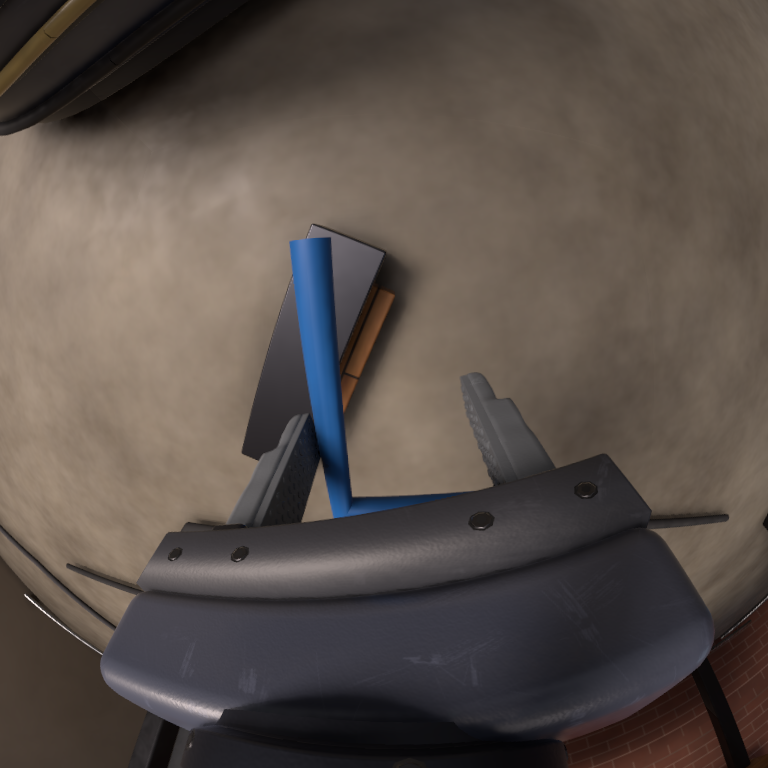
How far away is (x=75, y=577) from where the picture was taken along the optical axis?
58.5cm

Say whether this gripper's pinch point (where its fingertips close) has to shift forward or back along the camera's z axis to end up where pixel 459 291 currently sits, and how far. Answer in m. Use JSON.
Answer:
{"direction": "forward", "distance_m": 0.133}

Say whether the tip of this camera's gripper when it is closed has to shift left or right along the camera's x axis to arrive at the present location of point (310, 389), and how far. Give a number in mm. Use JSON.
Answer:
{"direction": "left", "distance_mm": 32}

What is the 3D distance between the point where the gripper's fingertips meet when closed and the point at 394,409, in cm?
18.1

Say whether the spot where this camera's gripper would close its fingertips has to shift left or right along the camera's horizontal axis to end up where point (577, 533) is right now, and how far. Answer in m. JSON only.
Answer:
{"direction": "right", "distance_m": 0.030}

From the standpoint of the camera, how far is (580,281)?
279mm

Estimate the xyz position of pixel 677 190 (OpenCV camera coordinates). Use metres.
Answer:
(0.312, -0.206, 0.229)

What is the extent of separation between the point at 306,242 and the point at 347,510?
4.86 inches

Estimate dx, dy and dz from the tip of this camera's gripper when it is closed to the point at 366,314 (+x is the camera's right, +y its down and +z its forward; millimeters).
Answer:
(-16, -70, 121)

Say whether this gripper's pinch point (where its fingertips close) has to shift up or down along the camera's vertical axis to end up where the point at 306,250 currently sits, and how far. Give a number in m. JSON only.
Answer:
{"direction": "up", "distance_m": 0.061}

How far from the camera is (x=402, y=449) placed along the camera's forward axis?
35.4 centimetres

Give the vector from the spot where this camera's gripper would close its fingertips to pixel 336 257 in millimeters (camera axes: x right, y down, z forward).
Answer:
(-36, -105, 82)

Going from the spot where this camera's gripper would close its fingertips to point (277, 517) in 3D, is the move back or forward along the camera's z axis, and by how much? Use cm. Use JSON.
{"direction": "back", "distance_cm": 5.4}

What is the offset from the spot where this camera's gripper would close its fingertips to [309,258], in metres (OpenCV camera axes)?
(-0.028, -0.058, -0.041)

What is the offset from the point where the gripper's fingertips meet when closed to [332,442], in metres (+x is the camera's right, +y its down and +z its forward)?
(-0.024, 0.011, -0.011)

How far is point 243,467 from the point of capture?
0.37 meters

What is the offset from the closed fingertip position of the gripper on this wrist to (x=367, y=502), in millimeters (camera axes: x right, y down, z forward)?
(-10, 46, 11)

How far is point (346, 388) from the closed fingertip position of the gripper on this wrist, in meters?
0.15
